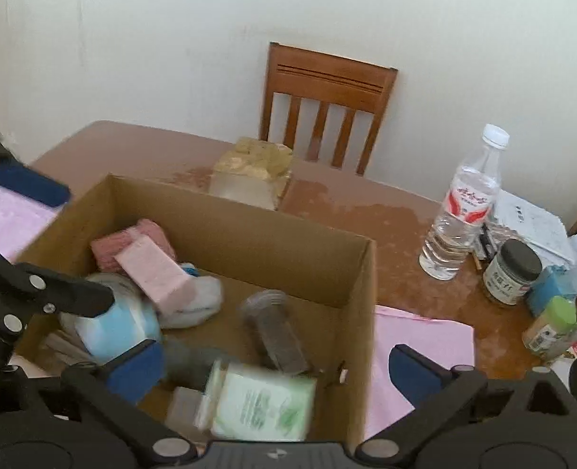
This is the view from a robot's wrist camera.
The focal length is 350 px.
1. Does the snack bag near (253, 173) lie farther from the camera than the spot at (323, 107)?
No.
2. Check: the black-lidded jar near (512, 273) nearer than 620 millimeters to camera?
Yes.
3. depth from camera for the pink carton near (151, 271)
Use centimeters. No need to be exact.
About 30 centimeters.
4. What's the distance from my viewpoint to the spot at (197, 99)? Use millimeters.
About 1160 millimeters.
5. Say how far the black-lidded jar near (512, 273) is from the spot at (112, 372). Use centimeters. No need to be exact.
About 48 centimeters.
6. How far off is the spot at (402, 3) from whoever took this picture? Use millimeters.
About 838 millimeters.
